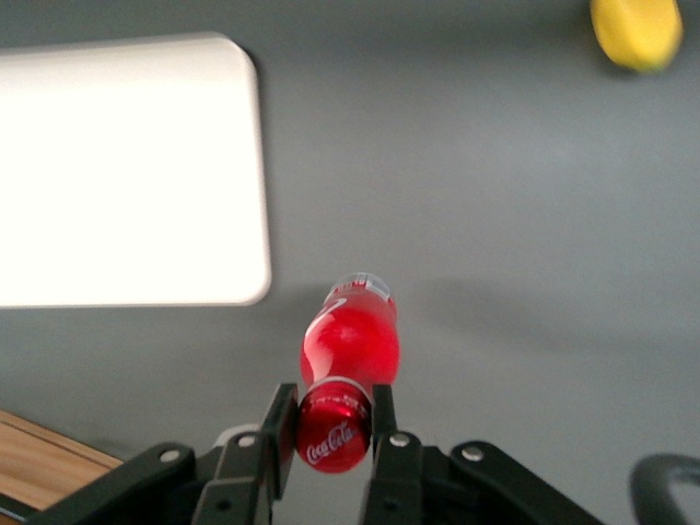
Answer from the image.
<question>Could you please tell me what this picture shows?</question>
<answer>A robot's black gripper is holding a red Coca-Cola bottle above a grey surface, with a white rectangular object and a yellow object nearby.</answer>
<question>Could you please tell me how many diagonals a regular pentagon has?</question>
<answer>Five diagonals</answer>
<question>Find how much deeper the point at column 312, row 55 is than the red bottle at column 350, row 341 in this image.</question>
<answer>Approx. 22.0 cm.</answer>
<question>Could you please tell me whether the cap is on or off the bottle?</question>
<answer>The cap is on the bottle.</answer>
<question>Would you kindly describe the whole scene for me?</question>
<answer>The view looks down on a plain grey surface, with a large white rectangle with rounded corners at the upper left and a yellow, lemon-like object at the upper right. Near the bottom, two black gripper fingers are around a red bottle with a Coca-Cola cap. A piece of wood-look material is visible in the lower left corner, and a black curved object is at the lower right.</answer>
